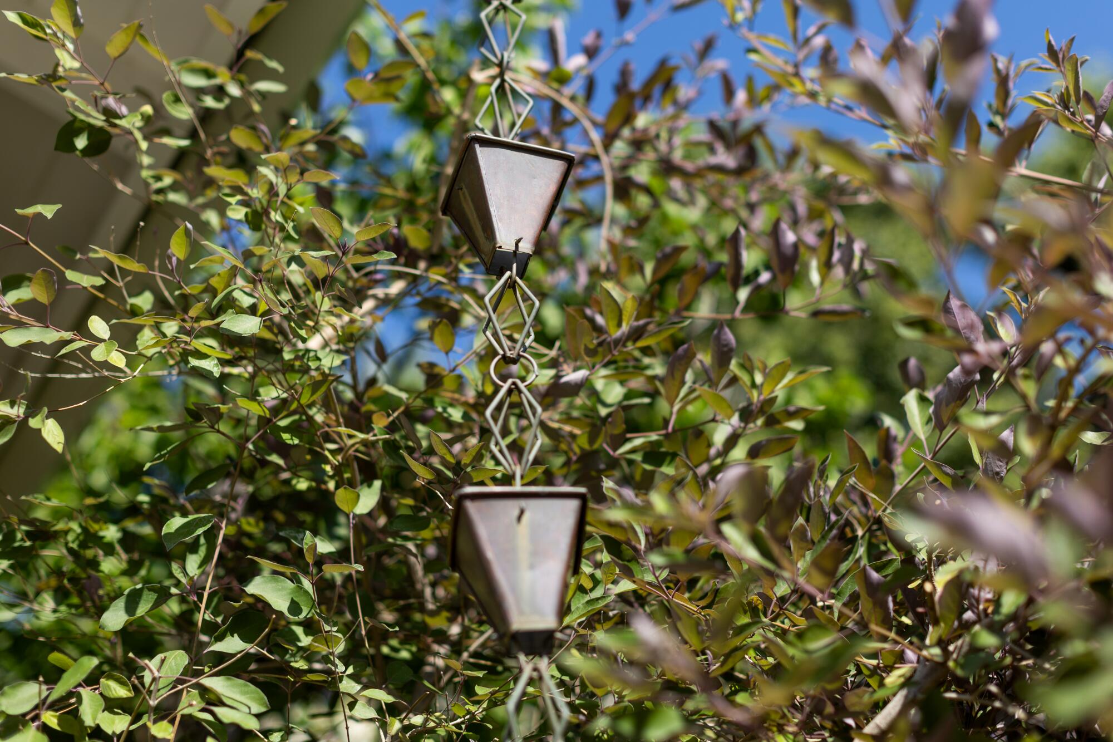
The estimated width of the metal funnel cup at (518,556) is 72 millimeters.
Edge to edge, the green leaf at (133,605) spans 21 millimeters.
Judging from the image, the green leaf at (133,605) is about 56 millimeters long.
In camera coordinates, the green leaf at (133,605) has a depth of 768 millimeters.
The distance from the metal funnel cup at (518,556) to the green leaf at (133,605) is 364 millimeters.
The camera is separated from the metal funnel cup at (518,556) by 568 millimeters.
